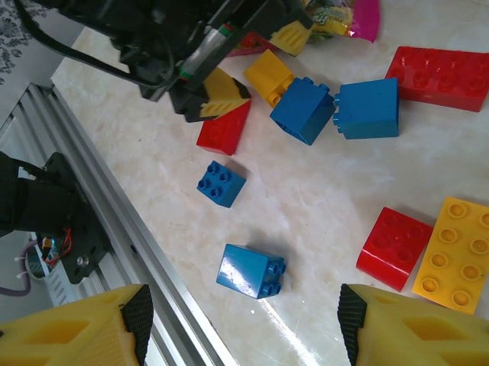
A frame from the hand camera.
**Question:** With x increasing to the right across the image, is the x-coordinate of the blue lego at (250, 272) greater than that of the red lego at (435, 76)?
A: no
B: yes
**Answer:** A

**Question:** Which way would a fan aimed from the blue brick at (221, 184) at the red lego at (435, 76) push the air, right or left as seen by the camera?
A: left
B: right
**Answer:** B

